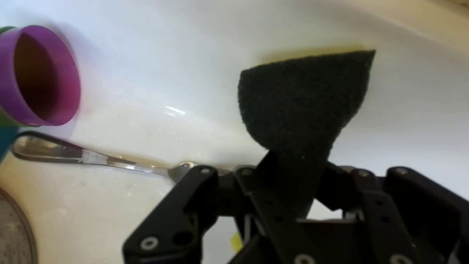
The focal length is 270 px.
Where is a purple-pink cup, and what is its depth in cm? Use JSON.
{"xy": [69, 88], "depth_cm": 24.0}
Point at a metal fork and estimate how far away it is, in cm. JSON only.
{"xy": [120, 162], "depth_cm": 23.9}
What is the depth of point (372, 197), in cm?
9.9
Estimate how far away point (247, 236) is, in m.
0.11
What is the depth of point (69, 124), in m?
0.24
